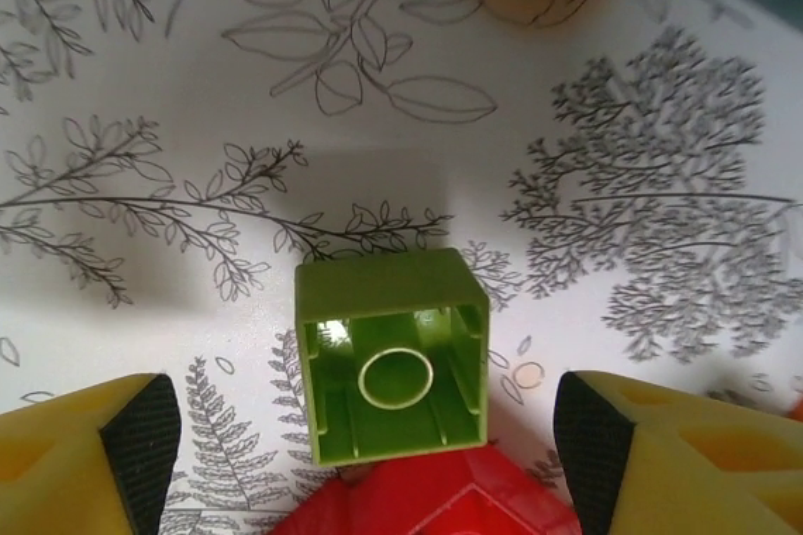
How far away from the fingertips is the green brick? The gap is 0.6 cm.
